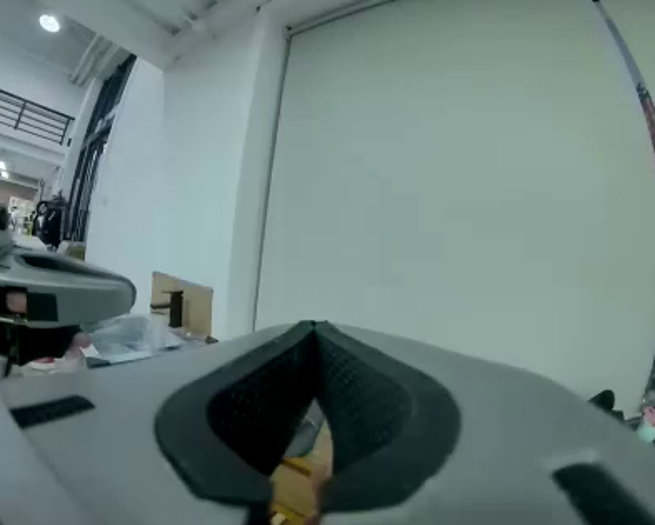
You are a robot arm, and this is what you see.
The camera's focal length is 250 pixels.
extra camera distance the spot at pixel 100,119 compared to the spot at pixel 217,154 = 2231 millimeters
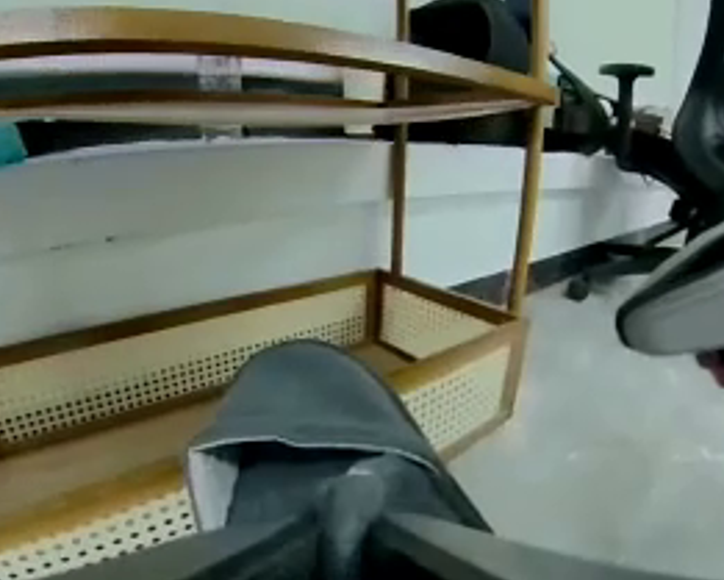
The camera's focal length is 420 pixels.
extra camera distance the spot at pixel 95,228 compared to the spot at pixel 20,534 = 229 millimeters
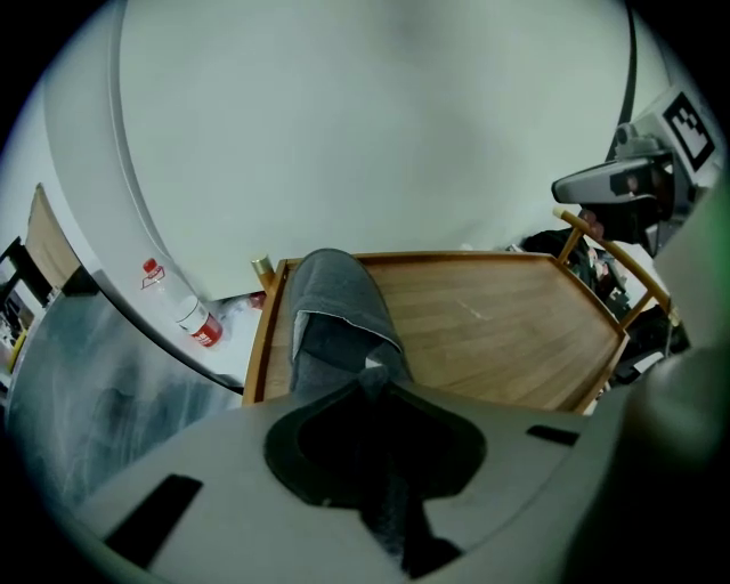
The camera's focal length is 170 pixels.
extra camera distance the spot at pixel 415,163 compared to the spot at pixel 268,380 = 179 millimeters
